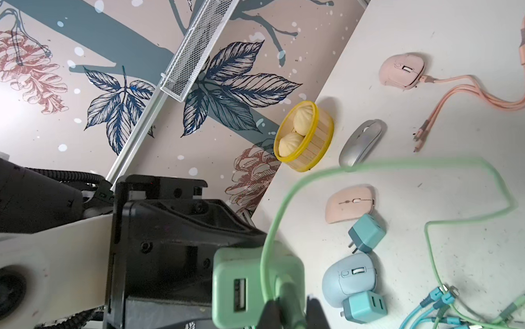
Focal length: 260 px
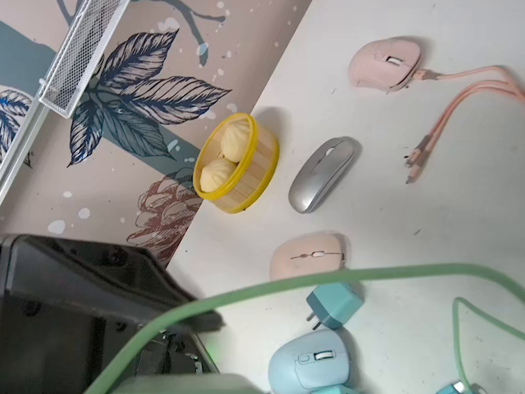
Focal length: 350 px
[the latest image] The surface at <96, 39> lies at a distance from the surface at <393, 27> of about 46.2 centimeters.
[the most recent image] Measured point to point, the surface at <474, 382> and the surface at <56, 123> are 68.6 centimeters apart.
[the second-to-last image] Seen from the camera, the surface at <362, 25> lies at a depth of 71.6 centimeters.
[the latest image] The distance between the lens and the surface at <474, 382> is 32.3 centimeters.
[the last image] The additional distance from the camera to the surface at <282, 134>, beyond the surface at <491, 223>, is 27.7 centimeters.
